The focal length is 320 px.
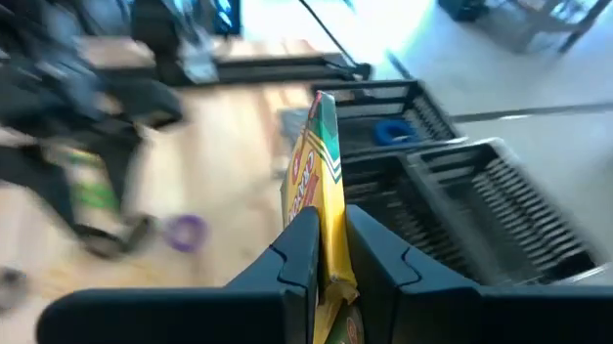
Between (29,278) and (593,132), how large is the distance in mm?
2898

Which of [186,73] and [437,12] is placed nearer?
[186,73]

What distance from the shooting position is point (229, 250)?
430mm

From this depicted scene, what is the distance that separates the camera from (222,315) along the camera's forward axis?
0.036 meters

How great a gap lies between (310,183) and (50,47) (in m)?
0.268

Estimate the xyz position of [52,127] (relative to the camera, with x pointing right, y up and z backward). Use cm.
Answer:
(-19.4, 3.4, -24.0)

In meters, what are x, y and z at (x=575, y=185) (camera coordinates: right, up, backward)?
(1.532, -0.076, -1.798)

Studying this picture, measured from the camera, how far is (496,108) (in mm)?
2145

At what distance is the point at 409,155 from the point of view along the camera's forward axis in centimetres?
31.8

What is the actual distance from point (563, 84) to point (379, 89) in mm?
2874

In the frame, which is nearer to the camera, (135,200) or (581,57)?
(135,200)

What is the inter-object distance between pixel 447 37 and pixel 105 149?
119.36 inches

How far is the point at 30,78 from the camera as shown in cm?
21.3

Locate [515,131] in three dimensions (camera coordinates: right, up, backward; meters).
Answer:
(1.351, 0.261, -2.041)

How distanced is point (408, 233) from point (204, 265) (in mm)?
258

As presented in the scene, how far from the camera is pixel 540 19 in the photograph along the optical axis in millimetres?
2538

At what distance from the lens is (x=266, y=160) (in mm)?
537

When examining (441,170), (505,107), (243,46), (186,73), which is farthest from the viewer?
(505,107)

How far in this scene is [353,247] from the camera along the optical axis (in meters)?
0.088

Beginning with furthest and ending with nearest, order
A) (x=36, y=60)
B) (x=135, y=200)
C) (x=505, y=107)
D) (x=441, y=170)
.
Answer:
(x=505, y=107) → (x=135, y=200) → (x=441, y=170) → (x=36, y=60)

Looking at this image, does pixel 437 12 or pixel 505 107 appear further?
pixel 437 12

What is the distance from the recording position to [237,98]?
2.056ft

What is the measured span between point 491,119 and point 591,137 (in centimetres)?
68.1
